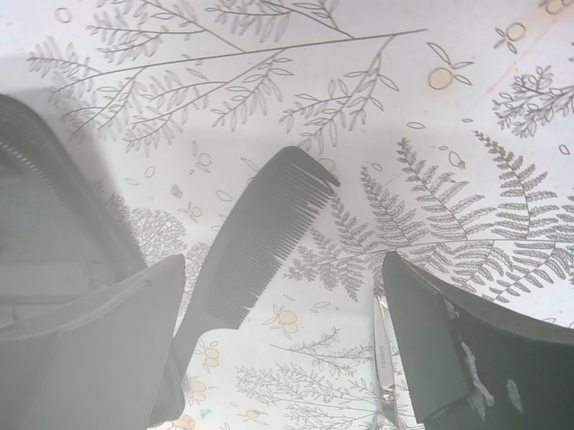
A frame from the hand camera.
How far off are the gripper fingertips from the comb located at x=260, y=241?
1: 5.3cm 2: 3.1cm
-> 2
